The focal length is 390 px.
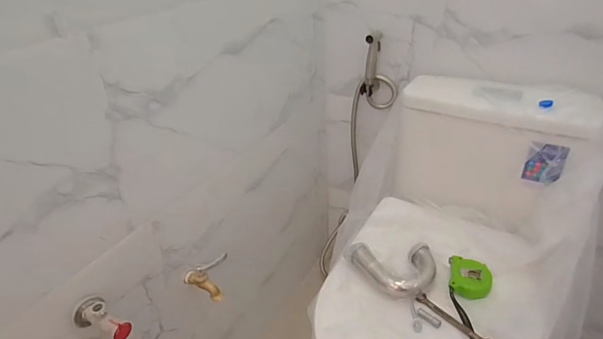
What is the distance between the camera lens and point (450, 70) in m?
0.86

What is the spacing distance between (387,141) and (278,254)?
42.2 cm

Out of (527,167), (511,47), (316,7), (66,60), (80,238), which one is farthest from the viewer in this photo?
(316,7)

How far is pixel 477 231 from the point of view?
2.384 feet

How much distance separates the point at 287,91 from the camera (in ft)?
2.90

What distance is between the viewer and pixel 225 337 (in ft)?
2.98

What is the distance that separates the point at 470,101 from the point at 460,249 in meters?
0.27

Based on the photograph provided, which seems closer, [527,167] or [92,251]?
[92,251]

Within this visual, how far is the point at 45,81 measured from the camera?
0.46m

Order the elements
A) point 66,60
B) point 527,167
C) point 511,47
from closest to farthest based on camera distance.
1. point 66,60
2. point 527,167
3. point 511,47

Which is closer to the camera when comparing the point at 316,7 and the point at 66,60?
the point at 66,60

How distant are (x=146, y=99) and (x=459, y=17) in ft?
2.06

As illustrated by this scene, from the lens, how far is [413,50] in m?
0.88

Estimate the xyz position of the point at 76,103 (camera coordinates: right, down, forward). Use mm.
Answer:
(-284, -83, 499)

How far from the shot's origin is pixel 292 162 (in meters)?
0.99

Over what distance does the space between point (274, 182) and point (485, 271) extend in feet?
1.62

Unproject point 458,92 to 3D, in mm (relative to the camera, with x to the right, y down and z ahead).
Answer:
(300, -147, 749)

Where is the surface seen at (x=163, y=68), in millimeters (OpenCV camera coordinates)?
(-208, -151, 594)

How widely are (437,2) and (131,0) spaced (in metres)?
0.59

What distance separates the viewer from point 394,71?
3.014 ft

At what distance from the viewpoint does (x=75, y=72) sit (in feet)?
1.60

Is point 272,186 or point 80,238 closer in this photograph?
point 80,238

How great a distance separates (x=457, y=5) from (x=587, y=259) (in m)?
0.52
